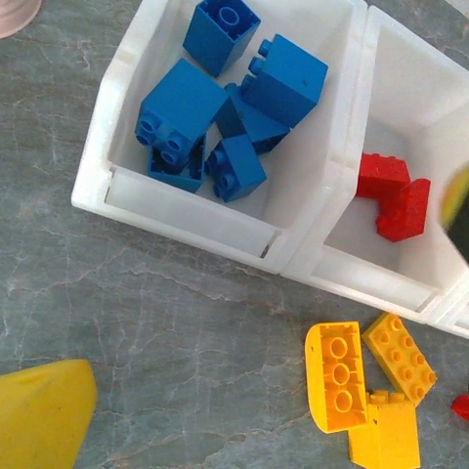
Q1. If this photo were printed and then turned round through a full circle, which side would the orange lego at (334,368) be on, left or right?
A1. right

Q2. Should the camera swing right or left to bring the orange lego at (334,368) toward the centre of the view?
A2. right

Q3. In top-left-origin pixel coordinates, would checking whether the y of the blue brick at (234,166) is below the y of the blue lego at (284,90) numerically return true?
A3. no

